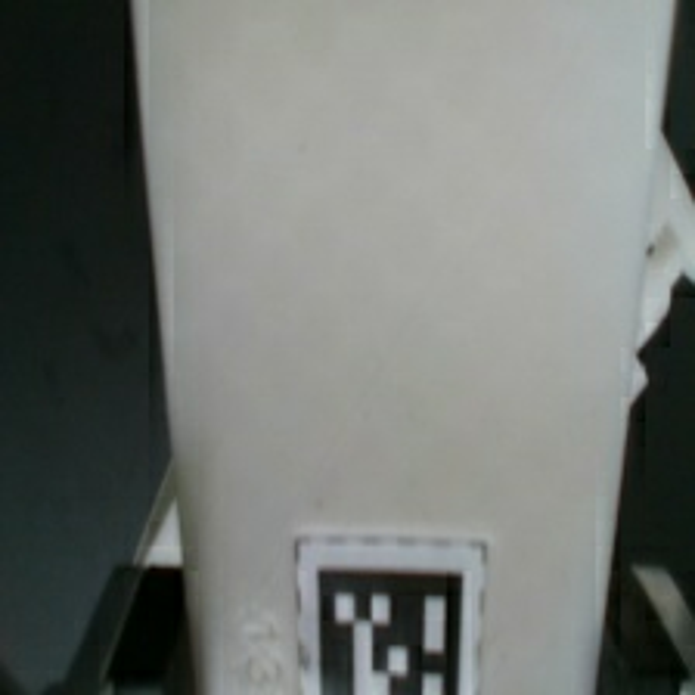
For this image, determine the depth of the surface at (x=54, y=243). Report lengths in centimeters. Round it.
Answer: Roughly 23 cm
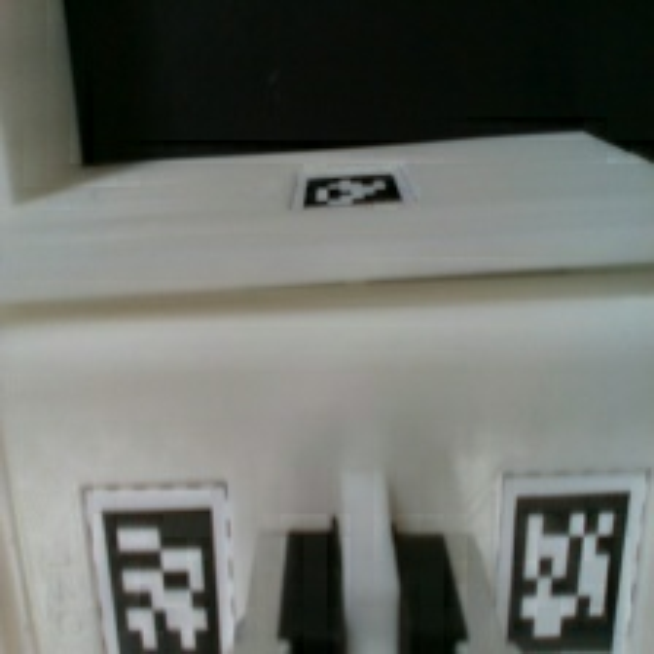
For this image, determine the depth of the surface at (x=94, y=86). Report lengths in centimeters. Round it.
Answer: Roughly 12 cm
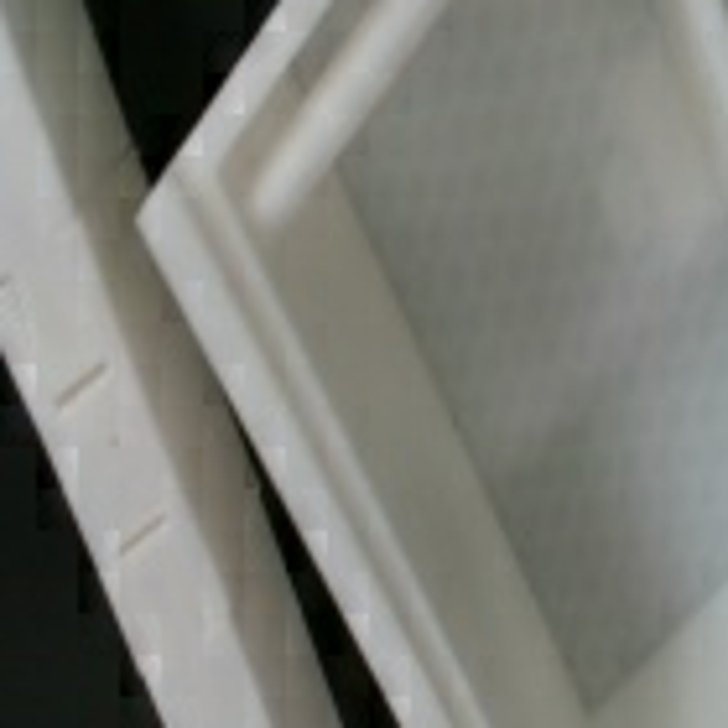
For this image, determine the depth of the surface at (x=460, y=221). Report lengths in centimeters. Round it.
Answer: Roughly 17 cm
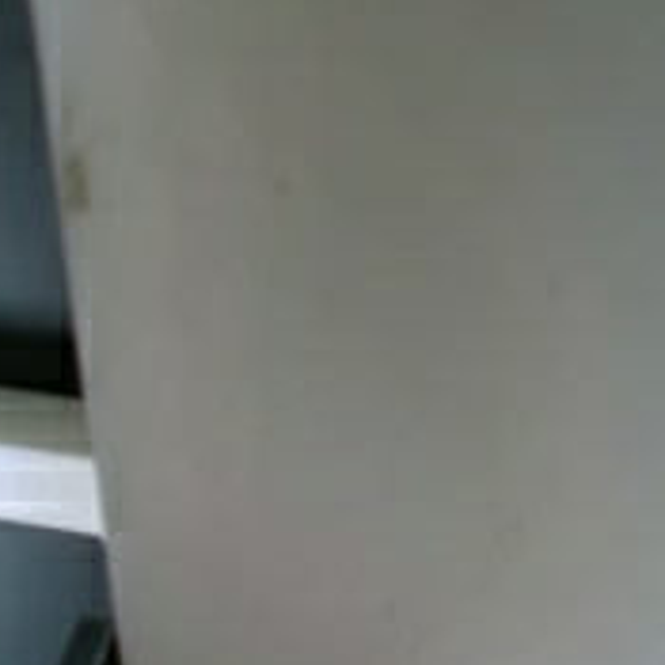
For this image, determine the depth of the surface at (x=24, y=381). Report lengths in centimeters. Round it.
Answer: Roughly 28 cm
